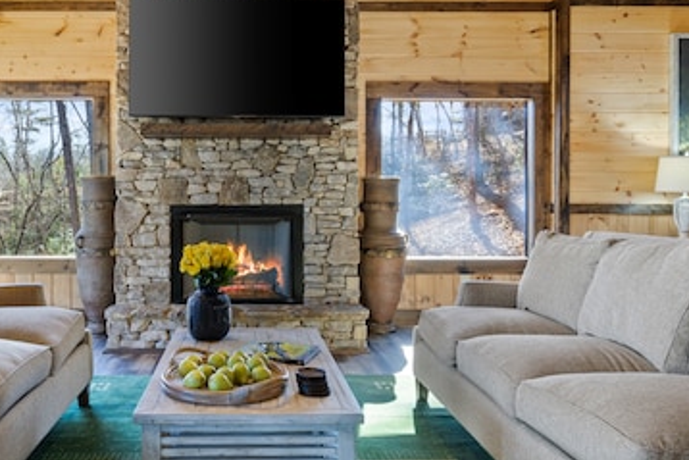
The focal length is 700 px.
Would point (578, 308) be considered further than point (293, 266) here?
No

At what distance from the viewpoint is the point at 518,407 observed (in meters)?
2.46

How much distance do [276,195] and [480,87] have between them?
6.32 feet

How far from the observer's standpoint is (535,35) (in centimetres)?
573

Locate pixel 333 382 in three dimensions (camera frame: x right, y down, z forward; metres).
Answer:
(-0.04, 0.50, 2.38)

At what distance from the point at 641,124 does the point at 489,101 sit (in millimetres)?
1123

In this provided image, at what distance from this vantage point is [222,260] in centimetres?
287

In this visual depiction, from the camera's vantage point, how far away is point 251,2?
4591mm

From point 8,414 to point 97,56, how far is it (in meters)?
3.65

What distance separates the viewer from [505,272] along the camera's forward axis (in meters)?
5.76

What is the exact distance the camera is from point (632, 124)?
18.7 ft

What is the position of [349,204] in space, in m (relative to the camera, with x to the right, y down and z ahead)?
(0.02, -0.18, 4.99)

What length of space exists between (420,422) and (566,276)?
37.2 inches

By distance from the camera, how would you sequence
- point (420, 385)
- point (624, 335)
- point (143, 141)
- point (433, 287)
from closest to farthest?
point (624, 335) → point (420, 385) → point (143, 141) → point (433, 287)

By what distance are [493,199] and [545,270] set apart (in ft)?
7.78

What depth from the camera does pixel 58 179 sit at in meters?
5.40

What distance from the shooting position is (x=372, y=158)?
5.62 meters

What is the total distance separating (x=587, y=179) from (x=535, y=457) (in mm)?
3758

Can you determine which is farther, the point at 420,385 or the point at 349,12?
the point at 349,12

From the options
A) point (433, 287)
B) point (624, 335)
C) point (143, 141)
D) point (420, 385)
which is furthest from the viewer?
point (433, 287)

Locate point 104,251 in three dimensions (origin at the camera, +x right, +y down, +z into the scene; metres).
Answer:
(-1.72, 0.15, 4.86)

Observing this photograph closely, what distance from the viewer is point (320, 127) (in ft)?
16.0

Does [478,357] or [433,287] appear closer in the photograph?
[478,357]
